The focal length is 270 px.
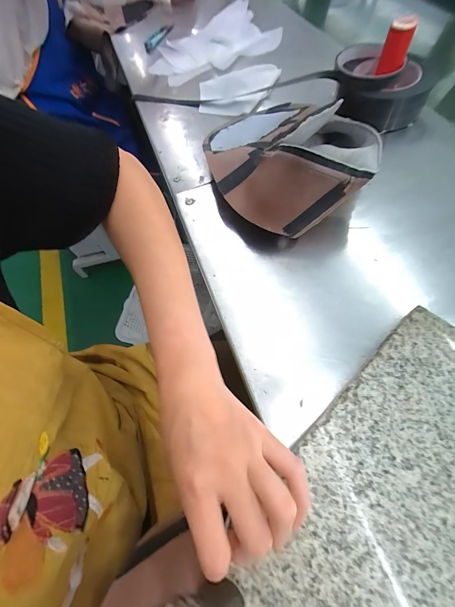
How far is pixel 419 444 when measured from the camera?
0.199m

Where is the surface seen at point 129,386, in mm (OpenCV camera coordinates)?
(-138, 116, 376)

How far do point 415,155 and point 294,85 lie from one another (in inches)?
8.25

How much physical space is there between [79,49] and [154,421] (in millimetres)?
962

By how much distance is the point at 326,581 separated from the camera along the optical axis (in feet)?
0.567

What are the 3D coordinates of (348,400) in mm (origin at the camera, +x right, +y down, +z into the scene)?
(98, 78, 217)

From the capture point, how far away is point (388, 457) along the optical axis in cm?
19.7

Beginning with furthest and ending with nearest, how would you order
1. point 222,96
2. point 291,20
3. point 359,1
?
point 359,1, point 291,20, point 222,96

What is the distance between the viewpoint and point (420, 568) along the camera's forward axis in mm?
170

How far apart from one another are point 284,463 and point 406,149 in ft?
1.378

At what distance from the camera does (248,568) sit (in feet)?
0.590

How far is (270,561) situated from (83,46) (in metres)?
1.116

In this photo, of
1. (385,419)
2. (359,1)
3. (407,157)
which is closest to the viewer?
(385,419)

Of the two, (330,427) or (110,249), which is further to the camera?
(110,249)

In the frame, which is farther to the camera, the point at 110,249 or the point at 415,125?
the point at 110,249

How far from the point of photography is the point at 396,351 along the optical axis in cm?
22.9

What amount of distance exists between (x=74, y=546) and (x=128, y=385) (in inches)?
7.75

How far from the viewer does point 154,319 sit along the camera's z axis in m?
0.220

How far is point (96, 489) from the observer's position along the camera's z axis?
0.750ft

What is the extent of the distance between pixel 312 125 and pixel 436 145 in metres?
0.196

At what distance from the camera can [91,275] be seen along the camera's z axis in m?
1.281

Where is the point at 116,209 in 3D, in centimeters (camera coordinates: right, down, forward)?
(-9.7, -8.3, 23.7)

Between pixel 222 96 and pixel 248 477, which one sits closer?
pixel 248 477
